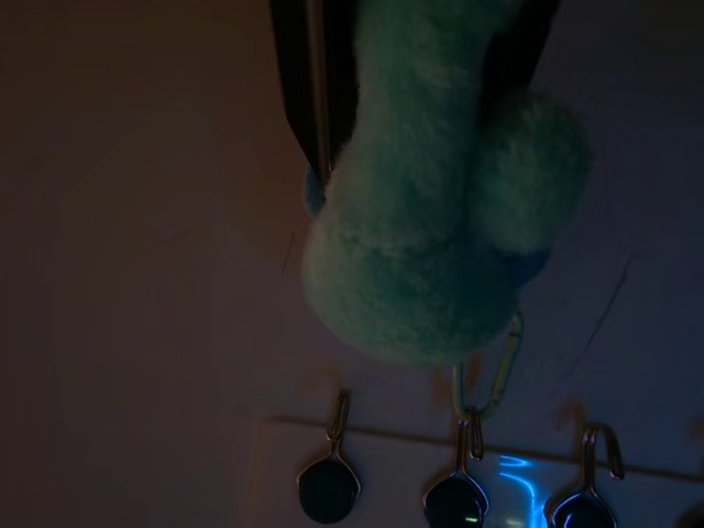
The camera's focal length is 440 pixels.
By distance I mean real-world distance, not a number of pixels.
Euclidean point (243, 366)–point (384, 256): 14 centimeters.
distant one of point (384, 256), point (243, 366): Point (243, 366).
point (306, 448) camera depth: 19 centimeters.
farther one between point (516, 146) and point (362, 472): Point (362, 472).
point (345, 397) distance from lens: 19 centimeters.
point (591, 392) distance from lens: 18 centimeters.
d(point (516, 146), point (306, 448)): 17 centimeters.
